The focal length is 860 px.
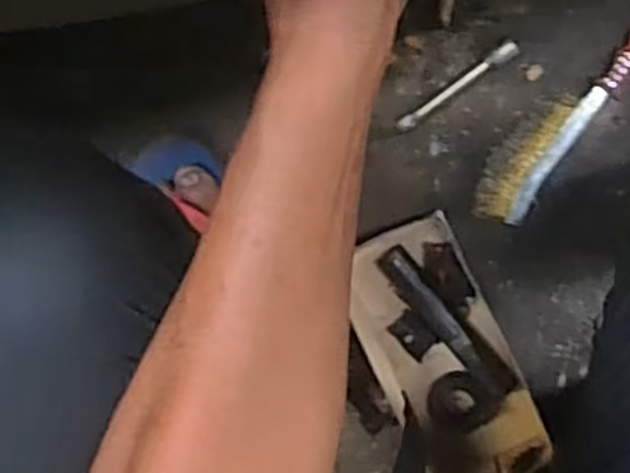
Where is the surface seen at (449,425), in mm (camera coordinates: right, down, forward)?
(120, 164, 771)

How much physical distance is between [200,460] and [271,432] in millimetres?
26

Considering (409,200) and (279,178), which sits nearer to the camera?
(279,178)

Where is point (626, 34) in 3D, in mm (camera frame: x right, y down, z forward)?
(263, -170, 689)

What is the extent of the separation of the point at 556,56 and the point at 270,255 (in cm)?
50.0

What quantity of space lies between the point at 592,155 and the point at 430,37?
17.5cm

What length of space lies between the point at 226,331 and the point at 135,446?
0.057m

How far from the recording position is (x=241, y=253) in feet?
1.000

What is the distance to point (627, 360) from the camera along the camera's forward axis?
38.9cm

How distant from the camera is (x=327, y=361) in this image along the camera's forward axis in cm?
33.1

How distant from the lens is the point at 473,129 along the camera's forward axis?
0.737 metres

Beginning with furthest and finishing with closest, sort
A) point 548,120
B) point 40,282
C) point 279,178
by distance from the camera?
point 548,120, point 40,282, point 279,178

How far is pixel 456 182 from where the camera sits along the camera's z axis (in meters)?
0.746

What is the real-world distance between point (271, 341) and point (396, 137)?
1.521ft

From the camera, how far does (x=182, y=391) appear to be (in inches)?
12.44

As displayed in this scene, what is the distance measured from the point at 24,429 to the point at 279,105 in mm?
164

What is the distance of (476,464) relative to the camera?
763mm

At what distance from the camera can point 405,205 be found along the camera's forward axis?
2.472 feet

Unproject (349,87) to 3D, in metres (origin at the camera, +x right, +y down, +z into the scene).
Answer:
(0.012, -0.052, 0.294)

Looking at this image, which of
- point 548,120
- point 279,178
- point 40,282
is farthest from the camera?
point 548,120

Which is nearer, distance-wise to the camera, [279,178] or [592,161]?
[279,178]

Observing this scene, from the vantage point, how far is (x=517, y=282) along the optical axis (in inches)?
29.47

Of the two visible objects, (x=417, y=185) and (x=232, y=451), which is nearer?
(x=232, y=451)
